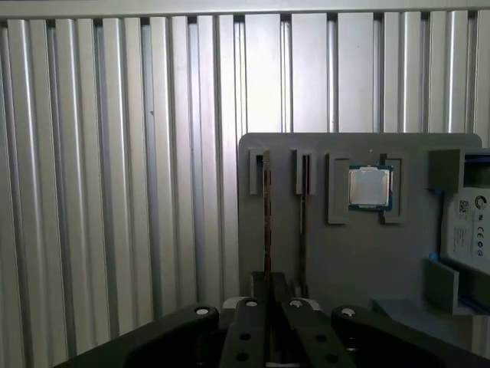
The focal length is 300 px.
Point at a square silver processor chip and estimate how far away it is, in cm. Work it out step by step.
Location: (370, 182)
Endpoints: (370, 166), (370, 208)
Size in the image = 208 − 166 = 42 px
Physical size ≈ 3.4 cm
Distance = focal length × physical size ÷ size in the image = 300 × 3.4 ÷ 42 = 24.3 cm
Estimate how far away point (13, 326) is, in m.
0.271
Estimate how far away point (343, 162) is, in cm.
24.5
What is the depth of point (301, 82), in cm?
25.6
